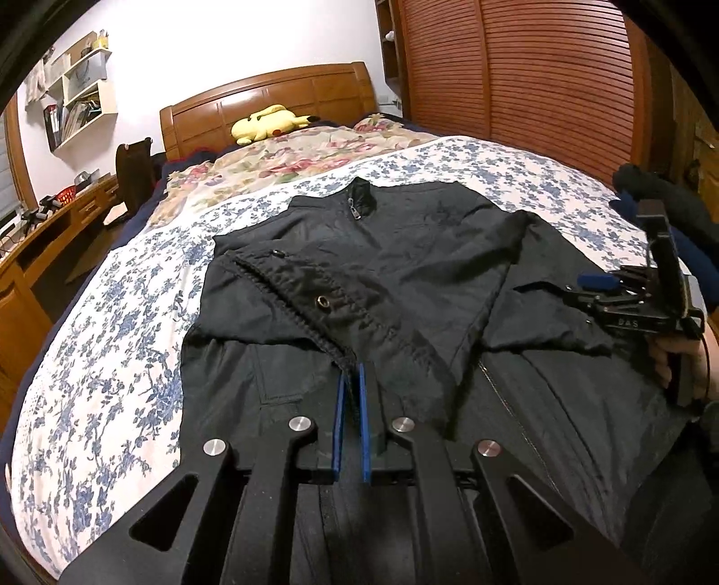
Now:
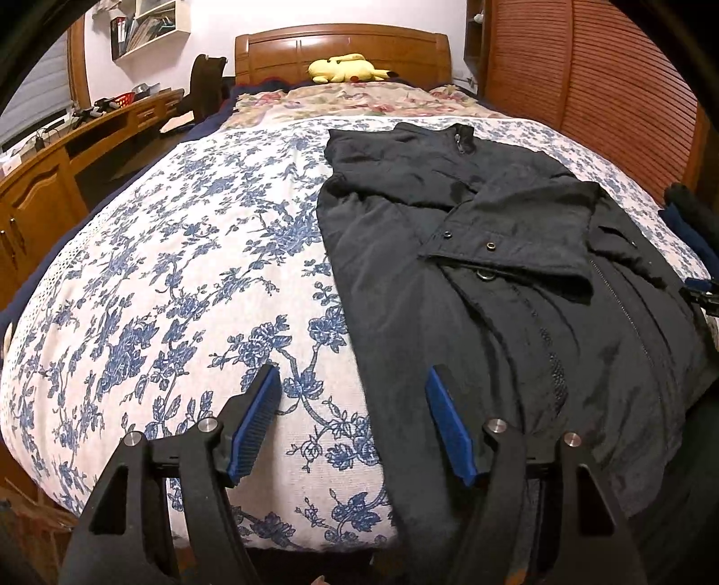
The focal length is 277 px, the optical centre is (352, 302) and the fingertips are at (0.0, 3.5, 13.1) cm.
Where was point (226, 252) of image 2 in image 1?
[125, 419]
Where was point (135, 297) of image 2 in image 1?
[77, 461]
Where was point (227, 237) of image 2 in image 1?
[127, 398]
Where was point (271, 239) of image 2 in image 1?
[153, 405]
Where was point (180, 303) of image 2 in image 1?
[102, 472]
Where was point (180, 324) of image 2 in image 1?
[104, 491]
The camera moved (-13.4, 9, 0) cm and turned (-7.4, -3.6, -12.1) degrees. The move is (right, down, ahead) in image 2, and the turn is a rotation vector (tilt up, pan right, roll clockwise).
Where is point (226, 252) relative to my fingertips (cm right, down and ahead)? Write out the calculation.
Match in image 1: (125, 419)
Lens distortion: too large to triangulate
Depth: about 22.2 cm
Right of the camera: about -11.0 cm
Down from the camera: about -4.4 cm
From the fingertips = (right, down, depth) - fingertips = (-11.0, -4.4, 22.2) - (0.0, 3.5, 13.1) = (-11.0, -7.9, 9.1) cm
Between the fingers? no
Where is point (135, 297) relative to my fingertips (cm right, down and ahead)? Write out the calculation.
Match in image 1: (77, 461)
Lens distortion: too large to triangulate
Depth: about 17.6 cm
Right of the camera: about -17.8 cm
Down from the camera: about -0.4 cm
From the fingertips = (right, down, depth) - fingertips = (-17.8, -0.4, 17.6) - (0.0, 3.5, 13.1) = (-17.8, -3.9, 4.5) cm
Between the fingers? no
